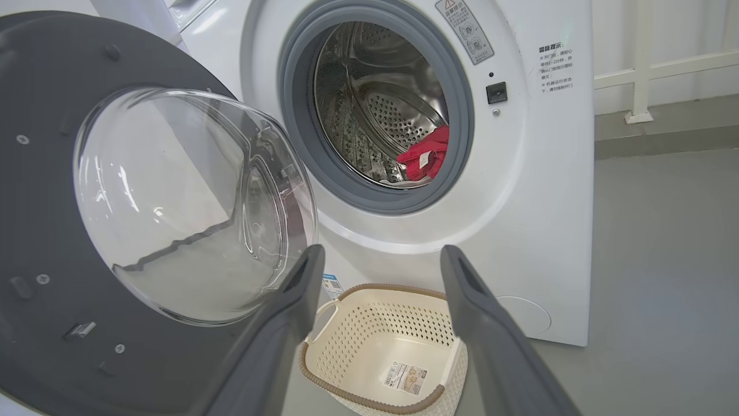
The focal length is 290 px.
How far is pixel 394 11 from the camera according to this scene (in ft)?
1.065

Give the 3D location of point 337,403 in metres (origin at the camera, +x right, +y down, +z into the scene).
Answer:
(-0.059, 0.363, 0.536)

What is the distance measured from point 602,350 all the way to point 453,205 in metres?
0.339

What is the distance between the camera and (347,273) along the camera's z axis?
2.127 feet

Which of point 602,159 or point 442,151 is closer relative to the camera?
point 442,151

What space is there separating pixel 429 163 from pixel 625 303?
433mm

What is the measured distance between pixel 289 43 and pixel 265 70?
0.073 metres

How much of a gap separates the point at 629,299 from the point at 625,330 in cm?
7.1

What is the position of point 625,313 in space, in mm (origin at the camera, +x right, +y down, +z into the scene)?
(444, 183, 485)

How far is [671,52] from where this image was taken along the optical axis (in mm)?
741

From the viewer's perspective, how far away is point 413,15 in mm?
316

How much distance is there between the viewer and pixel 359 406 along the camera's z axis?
0.405m

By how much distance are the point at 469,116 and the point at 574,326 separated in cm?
35.6

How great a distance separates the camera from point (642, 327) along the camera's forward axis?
1.498 ft

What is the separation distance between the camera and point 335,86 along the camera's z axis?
64.5 centimetres

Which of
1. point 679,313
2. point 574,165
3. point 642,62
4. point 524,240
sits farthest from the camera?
point 642,62

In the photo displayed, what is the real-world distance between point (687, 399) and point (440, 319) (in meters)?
0.347

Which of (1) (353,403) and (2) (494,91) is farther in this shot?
(1) (353,403)

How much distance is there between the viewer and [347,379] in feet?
1.860

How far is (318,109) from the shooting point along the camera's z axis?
531 mm

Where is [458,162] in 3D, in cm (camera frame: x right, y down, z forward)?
(12.1, -6.1, 39.3)

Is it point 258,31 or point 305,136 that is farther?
point 305,136

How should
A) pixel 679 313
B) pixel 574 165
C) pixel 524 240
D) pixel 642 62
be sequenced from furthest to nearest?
pixel 642 62, pixel 679 313, pixel 524 240, pixel 574 165
